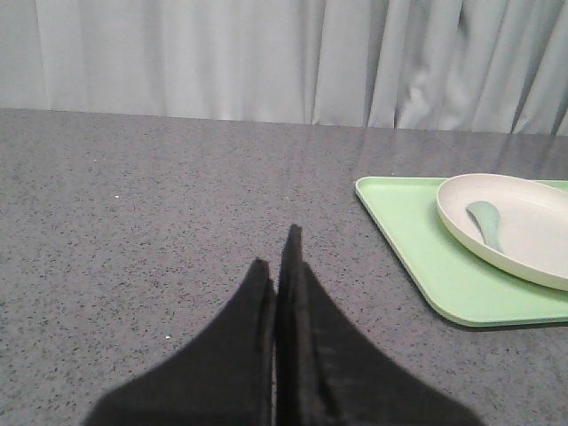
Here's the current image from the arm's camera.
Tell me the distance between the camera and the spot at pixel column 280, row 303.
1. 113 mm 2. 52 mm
1
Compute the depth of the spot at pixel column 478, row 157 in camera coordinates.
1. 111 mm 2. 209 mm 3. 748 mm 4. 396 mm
3
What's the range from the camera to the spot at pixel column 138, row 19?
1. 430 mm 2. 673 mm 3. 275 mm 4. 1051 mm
2
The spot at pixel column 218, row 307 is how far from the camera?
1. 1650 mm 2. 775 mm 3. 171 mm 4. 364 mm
4
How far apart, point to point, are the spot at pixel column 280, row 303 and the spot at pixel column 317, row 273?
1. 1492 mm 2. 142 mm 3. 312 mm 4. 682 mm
3
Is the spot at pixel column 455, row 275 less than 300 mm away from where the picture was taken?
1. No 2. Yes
1
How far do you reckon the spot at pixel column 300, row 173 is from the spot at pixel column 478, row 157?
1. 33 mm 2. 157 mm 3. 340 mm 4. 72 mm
3
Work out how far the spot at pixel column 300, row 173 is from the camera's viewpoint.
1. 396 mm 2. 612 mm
2
